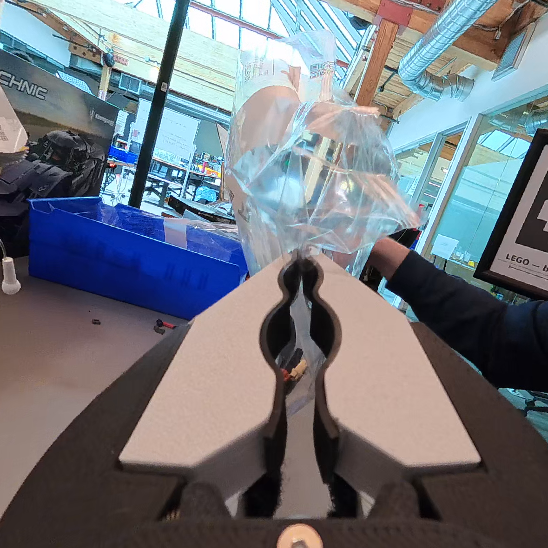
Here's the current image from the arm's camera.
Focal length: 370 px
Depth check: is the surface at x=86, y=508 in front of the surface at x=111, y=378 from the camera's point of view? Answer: yep
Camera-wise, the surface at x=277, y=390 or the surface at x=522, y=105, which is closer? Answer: the surface at x=277, y=390
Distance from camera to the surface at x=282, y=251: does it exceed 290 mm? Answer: nope
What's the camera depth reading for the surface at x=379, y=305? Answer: 99 mm
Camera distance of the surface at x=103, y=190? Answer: 4265 mm
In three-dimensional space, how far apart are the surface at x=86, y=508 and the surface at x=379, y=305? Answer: 76 mm
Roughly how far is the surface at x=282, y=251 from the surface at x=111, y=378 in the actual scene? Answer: 300 mm
